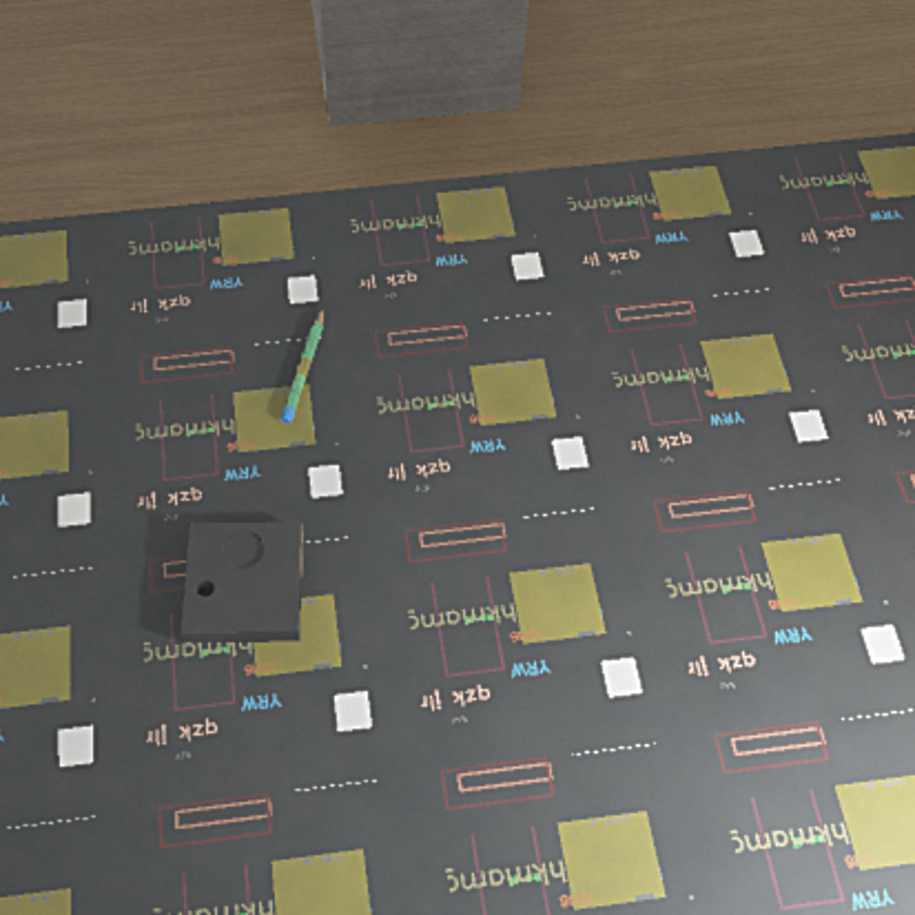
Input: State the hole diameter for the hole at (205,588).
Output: 0.5 inches
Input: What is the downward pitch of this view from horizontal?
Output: 57°
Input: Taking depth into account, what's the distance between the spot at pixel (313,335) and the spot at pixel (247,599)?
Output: 10.2 inches
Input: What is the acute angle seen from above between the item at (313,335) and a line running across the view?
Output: 78°
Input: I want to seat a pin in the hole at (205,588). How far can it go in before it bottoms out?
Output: 0.5 inches
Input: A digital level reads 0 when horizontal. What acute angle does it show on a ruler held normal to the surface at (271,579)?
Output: 90°
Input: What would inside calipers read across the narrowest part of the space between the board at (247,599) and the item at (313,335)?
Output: 4.1 inches
